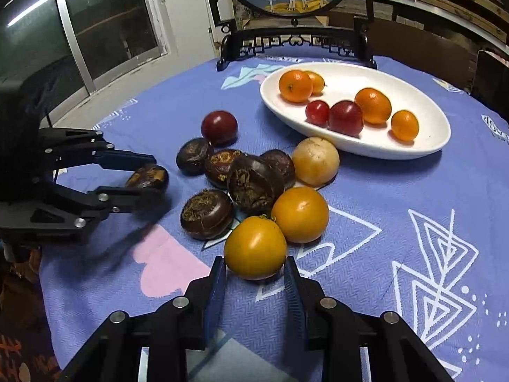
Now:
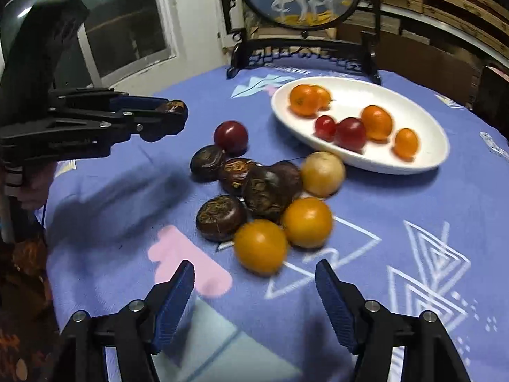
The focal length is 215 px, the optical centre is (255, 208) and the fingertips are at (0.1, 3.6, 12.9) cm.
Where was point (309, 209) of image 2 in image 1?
[300, 200]
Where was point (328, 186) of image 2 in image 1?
[322, 174]
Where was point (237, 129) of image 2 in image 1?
[225, 118]
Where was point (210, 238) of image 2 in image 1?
[196, 236]
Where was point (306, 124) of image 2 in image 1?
[297, 110]
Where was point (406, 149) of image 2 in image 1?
[405, 132]
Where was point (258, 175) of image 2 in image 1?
[242, 166]
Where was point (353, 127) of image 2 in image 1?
[347, 111]
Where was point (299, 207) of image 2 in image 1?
[289, 198]
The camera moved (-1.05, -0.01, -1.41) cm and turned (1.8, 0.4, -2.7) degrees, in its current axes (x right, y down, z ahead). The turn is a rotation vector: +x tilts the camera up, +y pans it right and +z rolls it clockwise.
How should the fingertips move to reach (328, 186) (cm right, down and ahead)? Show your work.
Same point in image 1: (322, 174)
Lens distortion: small
Corrected for the turn = (322, 174) rotated by (-1.8, -0.4, 2.7) degrees = (321, 184)
Parallax in x = 321 − 328 = -7 px, too small to triangulate
Depth ≈ 18.0 cm
Right of the camera ≈ 6.4 cm
Down from the camera ≈ -1.9 cm
From the fingertips = (right, down, depth) − fingertips = (6.4, -1.9, 18.0) − (0.1, 3.6, 12.9) = (6.3, -5.5, 5.1) cm
Would the fingertips close on that exact spot? no
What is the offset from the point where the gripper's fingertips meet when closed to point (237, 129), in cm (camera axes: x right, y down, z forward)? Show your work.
Same point in image 1: (225, 118)
Lens distortion: small
Corrected for the turn = (225, 118) rotated by (-1.8, -0.4, 2.7) degrees = (228, 124)
Parallax in x = 228 − 237 = -9 px, too small to triangulate
Depth ≈ 22.5 cm
Right of the camera ≈ -2.0 cm
Down from the camera ≈ -8.6 cm
From the fingertips = (right, down, depth) − fingertips = (-2.0, -8.6, 22.5) − (0.1, 3.6, 12.9) = (-2.1, -12.2, 9.6) cm
Would the fingertips close on that exact spot? no
